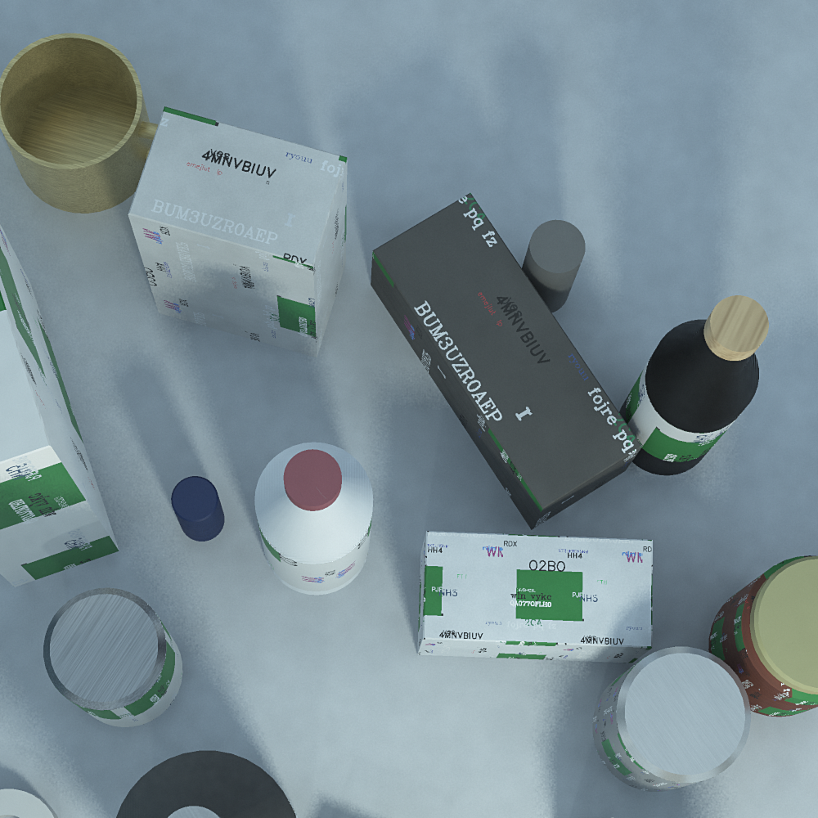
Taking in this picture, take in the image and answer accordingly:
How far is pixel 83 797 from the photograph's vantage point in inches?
44.65

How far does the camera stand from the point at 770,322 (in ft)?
4.00

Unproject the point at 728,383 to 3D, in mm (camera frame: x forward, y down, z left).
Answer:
(1028, -14, -170)

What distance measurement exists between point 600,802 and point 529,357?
0.876 ft

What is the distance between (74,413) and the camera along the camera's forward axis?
119.0 centimetres

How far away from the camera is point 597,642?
108.9 cm

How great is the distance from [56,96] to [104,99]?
3.1 centimetres

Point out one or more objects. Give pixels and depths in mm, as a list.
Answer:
- bottle (315,517): 1010 mm

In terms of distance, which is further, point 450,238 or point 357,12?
point 357,12

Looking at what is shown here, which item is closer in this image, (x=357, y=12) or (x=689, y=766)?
(x=689, y=766)

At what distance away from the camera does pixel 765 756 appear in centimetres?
115.4

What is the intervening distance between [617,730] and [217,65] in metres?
0.50

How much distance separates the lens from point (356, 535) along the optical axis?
3.406 ft

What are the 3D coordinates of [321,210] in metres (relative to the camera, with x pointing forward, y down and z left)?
(1.033, -0.106, 0.047)

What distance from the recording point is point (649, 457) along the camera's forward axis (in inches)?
45.77

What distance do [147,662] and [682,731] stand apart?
292mm

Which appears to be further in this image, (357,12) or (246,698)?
(357,12)

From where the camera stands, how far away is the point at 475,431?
1.17 metres
